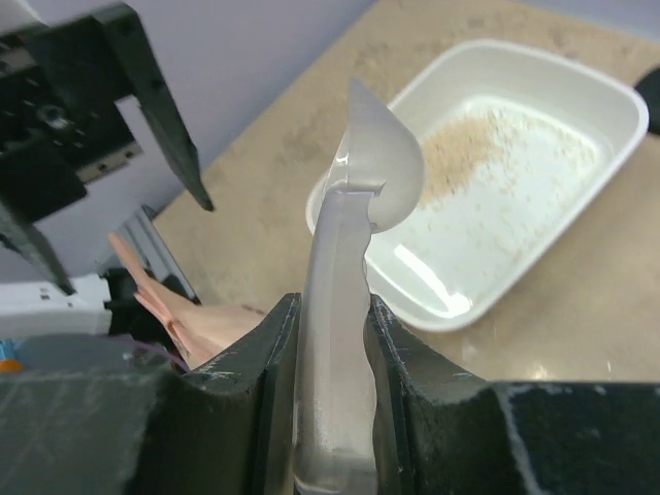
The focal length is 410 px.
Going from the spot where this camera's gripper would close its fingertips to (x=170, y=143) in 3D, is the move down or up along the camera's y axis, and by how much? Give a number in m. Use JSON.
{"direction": "up", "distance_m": 0.086}

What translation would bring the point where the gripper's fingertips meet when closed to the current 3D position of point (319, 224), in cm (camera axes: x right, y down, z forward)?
(-0.6, -2.9, 0.6)

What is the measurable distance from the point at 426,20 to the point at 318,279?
2.390 ft

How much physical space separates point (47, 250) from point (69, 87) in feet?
0.323

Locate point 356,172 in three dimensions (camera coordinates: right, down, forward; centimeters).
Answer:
(0.8, -3.4, 17.1)

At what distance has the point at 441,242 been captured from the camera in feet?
1.731

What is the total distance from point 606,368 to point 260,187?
551 mm

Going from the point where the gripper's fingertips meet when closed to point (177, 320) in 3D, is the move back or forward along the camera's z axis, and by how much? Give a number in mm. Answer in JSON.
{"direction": "forward", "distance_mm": 129}

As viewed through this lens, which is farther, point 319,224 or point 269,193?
point 269,193

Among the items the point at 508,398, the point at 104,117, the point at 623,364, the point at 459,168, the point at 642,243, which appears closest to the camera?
the point at 508,398

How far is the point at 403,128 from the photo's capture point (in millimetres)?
185

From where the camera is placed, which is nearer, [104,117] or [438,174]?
[104,117]

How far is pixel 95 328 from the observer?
1.634 feet

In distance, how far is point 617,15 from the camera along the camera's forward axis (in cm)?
56.4

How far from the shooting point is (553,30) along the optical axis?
59.9 cm

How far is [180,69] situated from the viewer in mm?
676

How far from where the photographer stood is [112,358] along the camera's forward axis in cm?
66.2

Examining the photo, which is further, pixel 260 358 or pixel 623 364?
pixel 623 364

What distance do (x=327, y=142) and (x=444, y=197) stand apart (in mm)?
234

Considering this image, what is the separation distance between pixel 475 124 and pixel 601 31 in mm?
219

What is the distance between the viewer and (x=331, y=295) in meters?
0.132

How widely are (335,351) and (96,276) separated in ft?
1.601

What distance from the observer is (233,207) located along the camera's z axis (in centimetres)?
70.3

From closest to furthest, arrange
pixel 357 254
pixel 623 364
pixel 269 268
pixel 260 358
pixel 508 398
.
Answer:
pixel 508 398
pixel 260 358
pixel 357 254
pixel 623 364
pixel 269 268

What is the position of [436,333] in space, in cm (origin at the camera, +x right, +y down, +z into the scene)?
(11.9, 9.6, 48.8)

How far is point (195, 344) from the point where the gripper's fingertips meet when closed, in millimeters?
171

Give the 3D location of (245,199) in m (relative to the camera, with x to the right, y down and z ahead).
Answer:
(-0.159, -0.093, 0.700)
